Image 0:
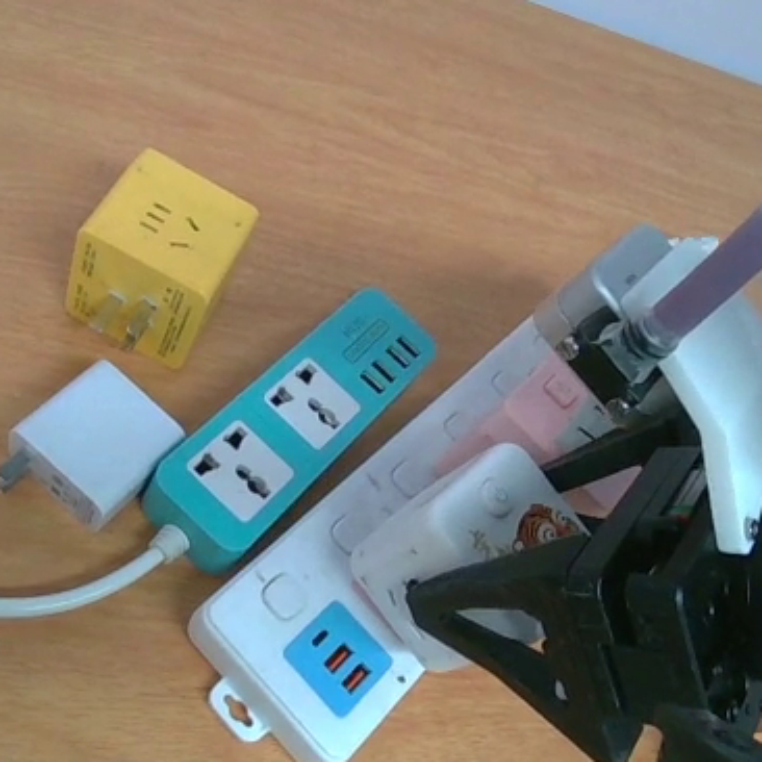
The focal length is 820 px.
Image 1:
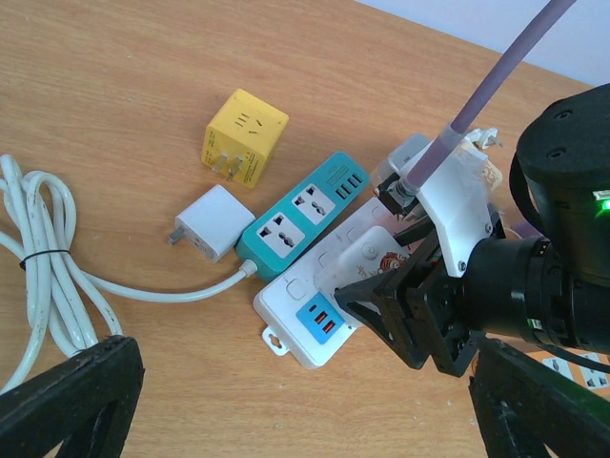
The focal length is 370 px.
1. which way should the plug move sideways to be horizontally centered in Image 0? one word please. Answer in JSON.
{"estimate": "right"}
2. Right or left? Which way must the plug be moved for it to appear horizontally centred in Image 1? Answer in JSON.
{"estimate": "right"}
